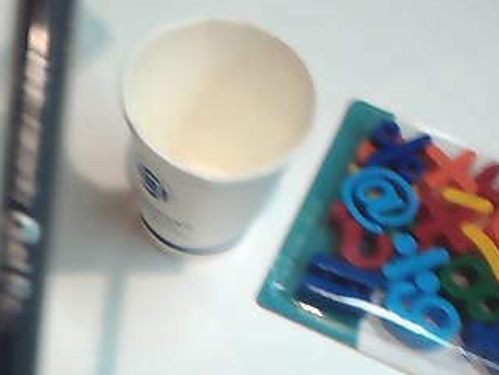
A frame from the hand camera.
**teleop here, will the white printed paper cup @ (218, 94) fit between the pads at 40 mm open?**
No

**Depth estimate for the white printed paper cup @ (218, 94), please. In millimeters, please. Number only.**
303

